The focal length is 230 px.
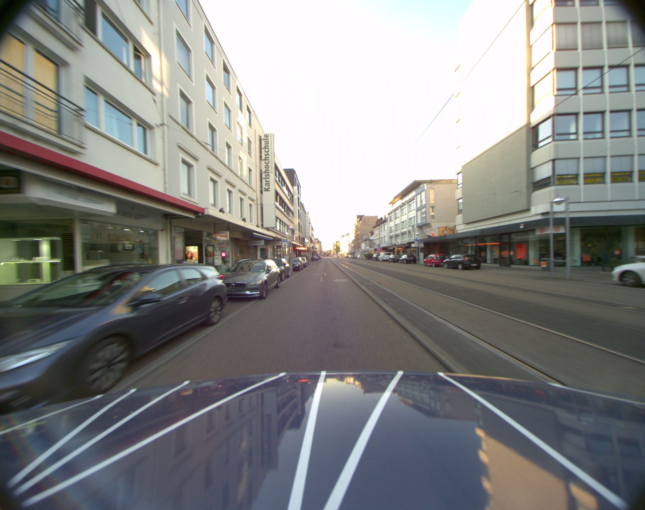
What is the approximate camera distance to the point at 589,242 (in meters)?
22.2

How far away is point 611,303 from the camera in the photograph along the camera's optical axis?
7.02 m

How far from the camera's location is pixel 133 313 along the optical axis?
306cm

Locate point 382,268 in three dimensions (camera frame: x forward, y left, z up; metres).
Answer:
(23.18, -6.14, -1.41)

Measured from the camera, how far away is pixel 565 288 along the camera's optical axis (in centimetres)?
992

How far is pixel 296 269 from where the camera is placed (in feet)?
76.8

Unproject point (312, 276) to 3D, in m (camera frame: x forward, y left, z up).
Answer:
(17.85, 0.77, -1.72)

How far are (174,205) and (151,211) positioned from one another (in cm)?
86

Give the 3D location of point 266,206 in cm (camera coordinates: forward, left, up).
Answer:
(2398, 595, 510)

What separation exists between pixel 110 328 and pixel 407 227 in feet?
156

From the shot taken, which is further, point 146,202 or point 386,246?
point 386,246

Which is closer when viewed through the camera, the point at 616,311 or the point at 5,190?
the point at 5,190

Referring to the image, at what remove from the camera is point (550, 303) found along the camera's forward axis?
6.61 m

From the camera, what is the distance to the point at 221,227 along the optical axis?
1326 cm

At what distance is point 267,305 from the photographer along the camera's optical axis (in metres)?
8.06

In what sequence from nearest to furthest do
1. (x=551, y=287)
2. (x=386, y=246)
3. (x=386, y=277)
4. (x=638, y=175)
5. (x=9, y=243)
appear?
(x=9, y=243)
(x=551, y=287)
(x=386, y=277)
(x=638, y=175)
(x=386, y=246)

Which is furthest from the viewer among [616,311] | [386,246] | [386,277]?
[386,246]

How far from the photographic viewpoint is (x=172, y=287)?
5.01 m

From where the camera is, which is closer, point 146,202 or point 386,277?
point 146,202

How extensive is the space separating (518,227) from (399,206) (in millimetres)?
34230

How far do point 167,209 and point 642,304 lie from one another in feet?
50.8

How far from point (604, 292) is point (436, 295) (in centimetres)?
700

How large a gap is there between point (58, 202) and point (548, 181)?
26.0 metres
